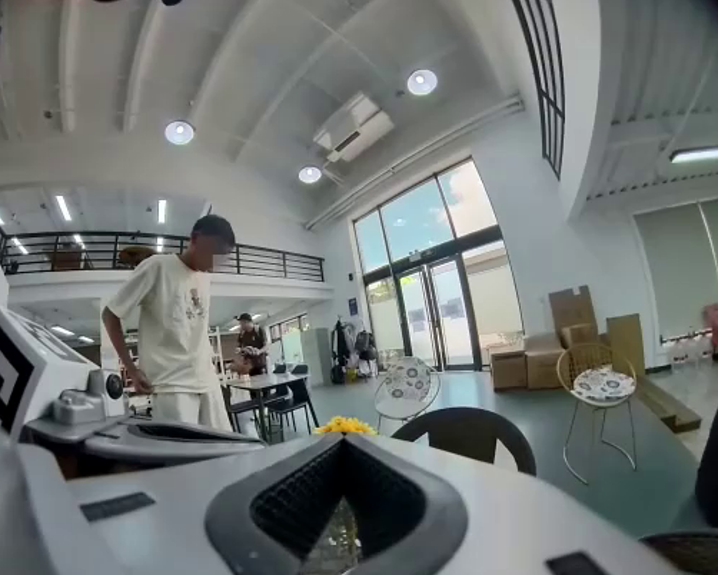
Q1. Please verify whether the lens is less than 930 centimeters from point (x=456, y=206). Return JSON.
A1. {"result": true}

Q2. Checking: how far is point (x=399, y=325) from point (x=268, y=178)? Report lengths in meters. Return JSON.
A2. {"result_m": 5.303}

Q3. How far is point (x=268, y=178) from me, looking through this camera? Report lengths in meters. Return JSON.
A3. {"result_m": 5.597}

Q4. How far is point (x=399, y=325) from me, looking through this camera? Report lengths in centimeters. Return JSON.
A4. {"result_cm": 498.6}

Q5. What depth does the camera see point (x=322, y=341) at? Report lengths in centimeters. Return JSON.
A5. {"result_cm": 559.6}

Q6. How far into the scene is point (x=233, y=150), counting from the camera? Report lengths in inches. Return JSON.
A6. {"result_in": 181.4}

